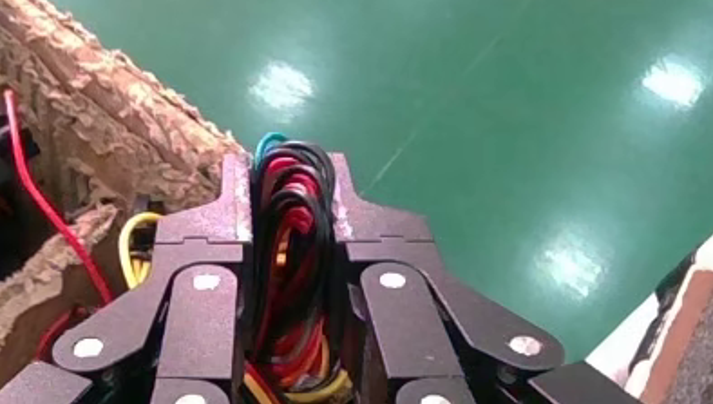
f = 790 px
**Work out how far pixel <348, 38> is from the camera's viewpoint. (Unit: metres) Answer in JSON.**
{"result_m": 1.63}

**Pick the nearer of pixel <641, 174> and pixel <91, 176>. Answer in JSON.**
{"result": "pixel <91, 176>"}

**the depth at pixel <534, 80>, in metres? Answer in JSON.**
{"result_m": 1.66}

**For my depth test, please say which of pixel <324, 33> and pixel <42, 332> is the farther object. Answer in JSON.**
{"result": "pixel <324, 33>"}

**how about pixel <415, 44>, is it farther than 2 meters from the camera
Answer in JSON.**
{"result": false}

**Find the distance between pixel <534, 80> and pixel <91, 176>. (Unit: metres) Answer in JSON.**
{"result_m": 1.53}

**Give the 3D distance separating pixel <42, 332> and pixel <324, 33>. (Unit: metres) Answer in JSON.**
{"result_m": 1.49}

